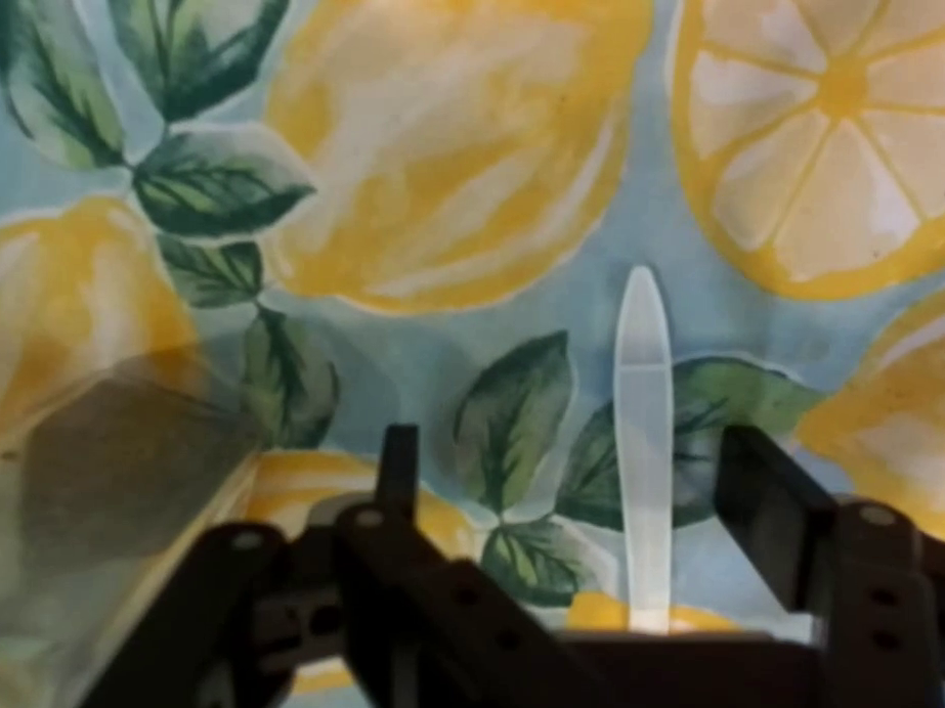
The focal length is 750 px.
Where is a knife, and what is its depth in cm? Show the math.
Pixel: (645, 439)
Edge pixels: (616, 449), (673, 449)
Apparent size = 673 - 616 = 57 px
Actual size ≈ 1.2 cm
Depth = focal length * actual size / apparent size = 750 * 1.2 / 57 = 15.8 cm
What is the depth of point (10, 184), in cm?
16.0
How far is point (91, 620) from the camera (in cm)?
10.7
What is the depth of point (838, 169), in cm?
14.3
